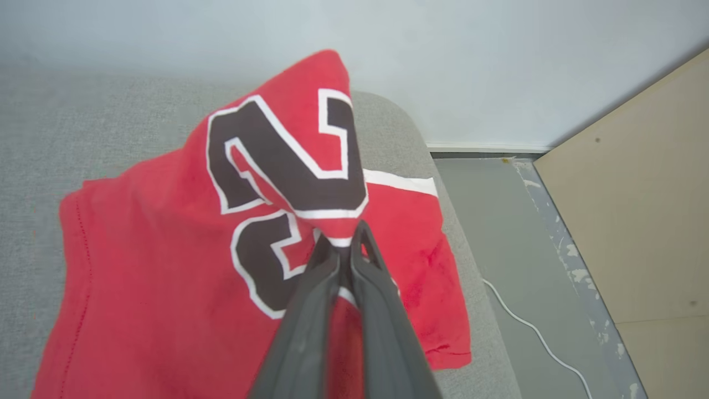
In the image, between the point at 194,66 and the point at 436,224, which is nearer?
the point at 436,224

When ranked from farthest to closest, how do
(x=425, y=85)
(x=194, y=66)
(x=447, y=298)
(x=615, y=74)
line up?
1. (x=615, y=74)
2. (x=425, y=85)
3. (x=194, y=66)
4. (x=447, y=298)

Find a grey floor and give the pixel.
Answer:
(498,232)

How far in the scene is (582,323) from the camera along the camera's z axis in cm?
71.8

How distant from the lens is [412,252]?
0.23 m

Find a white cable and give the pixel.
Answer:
(549, 351)

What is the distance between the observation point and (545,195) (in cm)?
92.4

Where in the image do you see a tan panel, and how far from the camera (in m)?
(636, 193), 0.667 m

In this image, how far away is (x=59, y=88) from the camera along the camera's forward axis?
224 mm

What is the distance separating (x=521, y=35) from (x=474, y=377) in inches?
21.30

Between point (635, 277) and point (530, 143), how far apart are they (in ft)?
1.49

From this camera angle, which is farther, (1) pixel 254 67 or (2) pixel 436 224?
(1) pixel 254 67

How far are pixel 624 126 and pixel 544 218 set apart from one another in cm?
32.5

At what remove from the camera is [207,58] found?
14.96 inches

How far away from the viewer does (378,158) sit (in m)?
0.31

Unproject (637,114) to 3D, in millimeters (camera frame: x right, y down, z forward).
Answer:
(719, -270, 649)

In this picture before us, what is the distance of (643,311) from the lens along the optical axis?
2.171 feet

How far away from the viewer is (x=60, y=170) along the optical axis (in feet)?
0.63

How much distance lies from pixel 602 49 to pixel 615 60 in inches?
2.71

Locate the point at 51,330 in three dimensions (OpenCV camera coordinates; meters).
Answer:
(-0.185, 0.067, 0.156)

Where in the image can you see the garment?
(288, 149)
